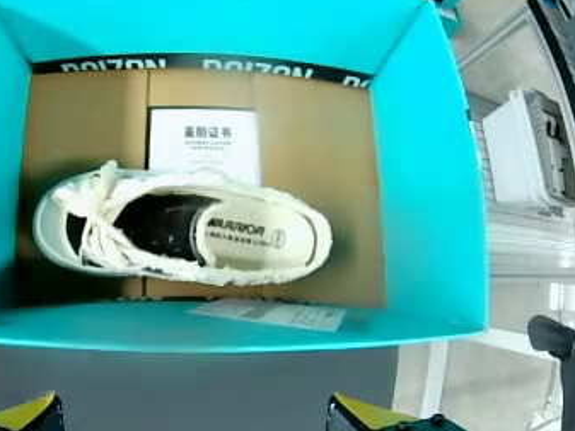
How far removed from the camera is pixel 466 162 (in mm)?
264

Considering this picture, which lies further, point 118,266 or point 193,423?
point 193,423

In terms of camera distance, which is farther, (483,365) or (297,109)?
(483,365)

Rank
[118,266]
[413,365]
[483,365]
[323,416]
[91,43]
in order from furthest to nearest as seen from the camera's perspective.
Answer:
[483,365] → [413,365] → [323,416] → [91,43] → [118,266]

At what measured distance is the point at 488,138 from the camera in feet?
3.690

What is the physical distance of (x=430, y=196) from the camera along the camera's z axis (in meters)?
0.309

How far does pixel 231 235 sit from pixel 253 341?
10.3 centimetres

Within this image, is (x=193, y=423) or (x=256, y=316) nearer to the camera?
(x=256, y=316)

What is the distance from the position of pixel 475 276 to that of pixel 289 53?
0.270m

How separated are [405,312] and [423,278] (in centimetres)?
3.9

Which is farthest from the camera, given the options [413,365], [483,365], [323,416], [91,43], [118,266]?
[483,365]

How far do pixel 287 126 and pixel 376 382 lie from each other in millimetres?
291

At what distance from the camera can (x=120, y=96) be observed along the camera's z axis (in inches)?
13.41

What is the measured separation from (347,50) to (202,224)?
24.1 centimetres

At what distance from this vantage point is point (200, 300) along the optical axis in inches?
12.49

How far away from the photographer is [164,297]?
32.0 centimetres

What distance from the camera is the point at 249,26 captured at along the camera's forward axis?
310 millimetres

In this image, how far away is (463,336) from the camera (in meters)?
0.224

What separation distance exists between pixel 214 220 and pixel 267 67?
0.199 m

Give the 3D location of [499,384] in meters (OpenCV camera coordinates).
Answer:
(0.944, 0.629, 1.211)

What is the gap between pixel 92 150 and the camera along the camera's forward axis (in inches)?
12.82

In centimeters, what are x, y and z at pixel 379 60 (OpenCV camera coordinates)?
(10.8, -17.0, 36.2)

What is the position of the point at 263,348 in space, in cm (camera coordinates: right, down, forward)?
(-1.1, 7.1, 18.6)
